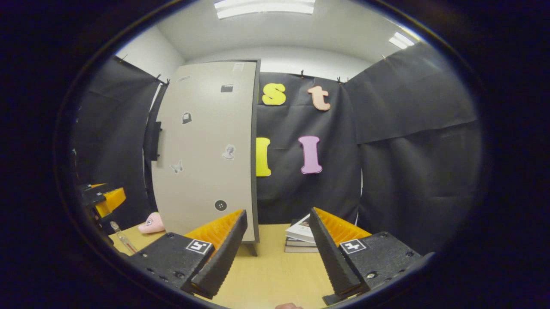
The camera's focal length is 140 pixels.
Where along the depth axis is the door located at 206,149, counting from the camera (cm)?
roughly 39.0 centimeters
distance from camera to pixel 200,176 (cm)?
roughly 37.8 centimeters
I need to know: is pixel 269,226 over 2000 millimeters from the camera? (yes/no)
no
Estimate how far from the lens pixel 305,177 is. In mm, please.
roughly 891 millimeters
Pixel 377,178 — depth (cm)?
roughly 70.0 centimeters
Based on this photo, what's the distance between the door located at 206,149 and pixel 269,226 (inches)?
roughly 25.9 inches
